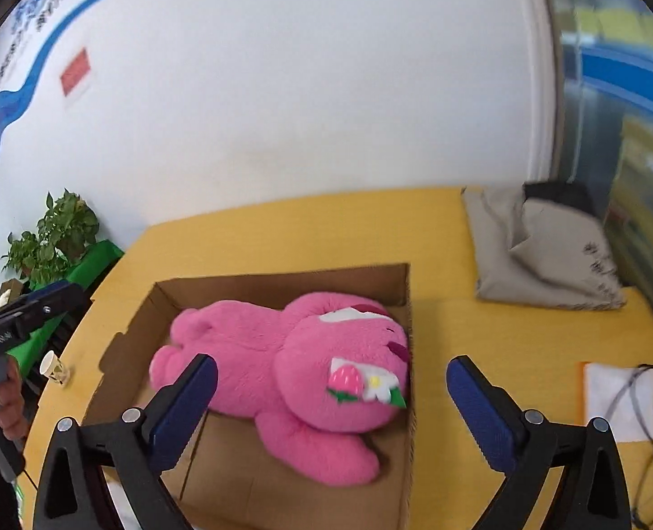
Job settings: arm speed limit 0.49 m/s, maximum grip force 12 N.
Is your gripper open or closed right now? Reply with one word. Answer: Open
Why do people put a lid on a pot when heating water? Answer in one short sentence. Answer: A lid traps heat so the water boils sooner.
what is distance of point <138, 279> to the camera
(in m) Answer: 0.673
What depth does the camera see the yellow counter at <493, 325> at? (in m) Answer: 0.346
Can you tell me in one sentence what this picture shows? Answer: A pink plush toy lies in an open cardboard box on a yellow table, with my gripper jaws in front and a folded grey fabric item further back.
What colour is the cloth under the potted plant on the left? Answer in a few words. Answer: It is green.
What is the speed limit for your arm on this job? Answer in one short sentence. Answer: My arm speed limit is 0.49 m/s.
